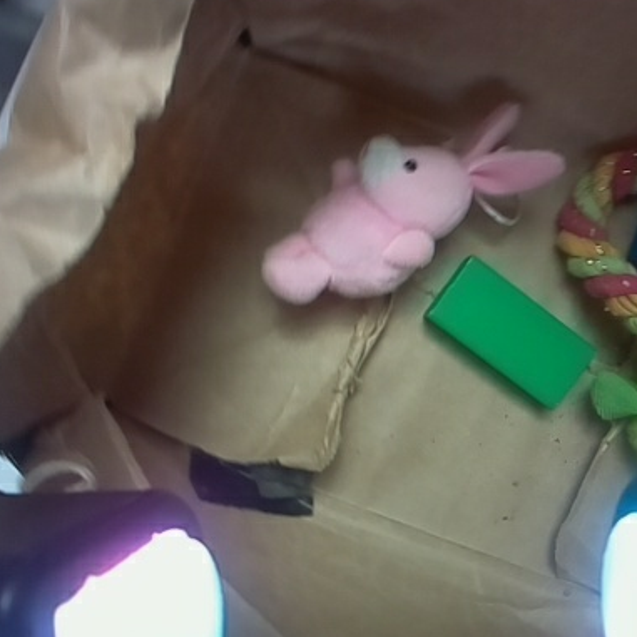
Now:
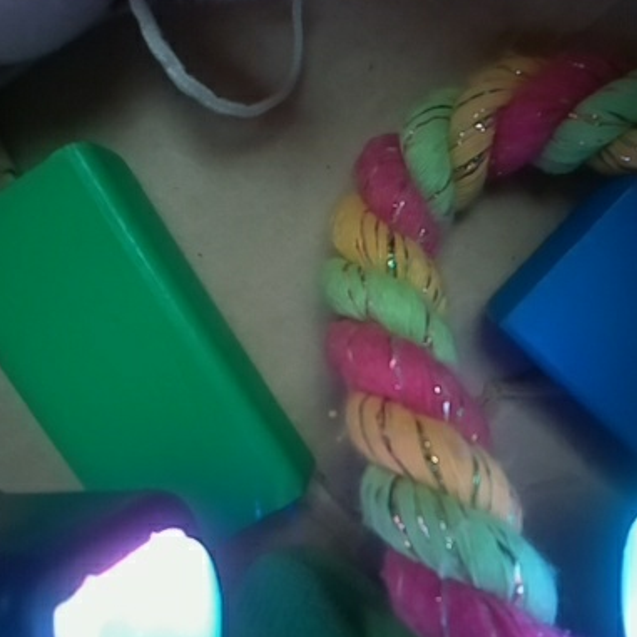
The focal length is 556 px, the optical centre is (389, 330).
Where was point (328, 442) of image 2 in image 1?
[587, 337]
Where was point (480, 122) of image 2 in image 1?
[606, 188]
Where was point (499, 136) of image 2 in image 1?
[614, 190]
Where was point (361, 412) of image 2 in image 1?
[619, 300]
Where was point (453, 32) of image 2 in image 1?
[572, 154]
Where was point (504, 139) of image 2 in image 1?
[616, 190]
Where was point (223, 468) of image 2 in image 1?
[564, 353]
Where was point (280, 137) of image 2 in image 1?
[518, 223]
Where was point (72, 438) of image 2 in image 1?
[506, 364]
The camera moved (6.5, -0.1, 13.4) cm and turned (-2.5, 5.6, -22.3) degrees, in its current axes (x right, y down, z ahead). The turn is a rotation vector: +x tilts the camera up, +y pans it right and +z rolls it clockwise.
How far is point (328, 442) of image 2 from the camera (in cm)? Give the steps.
Same point in image 1: (587, 337)
Lens distortion: small
Without the rotation = (587, 337) rotated by (2.5, -5.6, 22.3) degrees = (516, 376)
Shift in x = 516 - 328 = 188 px
Pixels from centre = 516 - 389 = 127 px
Depth = (focal length * move right - pixels from centre * move ahead) / shift = (556 * 6.5 - 127 * 13.4) / 188 = (3614 - 1701.8) / 188 = 1912.2 / 188 = 10.2 cm
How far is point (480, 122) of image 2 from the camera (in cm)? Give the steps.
Same point in image 1: (606, 188)
Lens distortion: small
Without the rotation = (606, 188) rotated by (2.5, -5.6, 22.3) degrees = (589, 249)
Shift in y = 249 - 122 = 127 px
Pixels from centre = 249 - 330 = -81 px
Depth = (focal length * move down - pixels from centre * move ahead) / shift = (556 * (-0.1) - (-81) * 13.4) / 127 = (-55.6 - (-1085.4)) / 127 = 1029.8 / 127 = 8.1 cm
